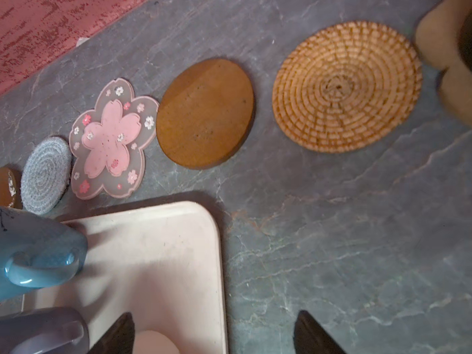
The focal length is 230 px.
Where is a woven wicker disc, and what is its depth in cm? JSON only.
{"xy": [346, 86], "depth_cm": 18.7}
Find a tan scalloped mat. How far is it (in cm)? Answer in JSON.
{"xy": [466, 102], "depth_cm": 15.4}
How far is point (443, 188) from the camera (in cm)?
15.5
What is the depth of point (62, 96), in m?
0.354
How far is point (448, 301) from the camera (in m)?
0.145
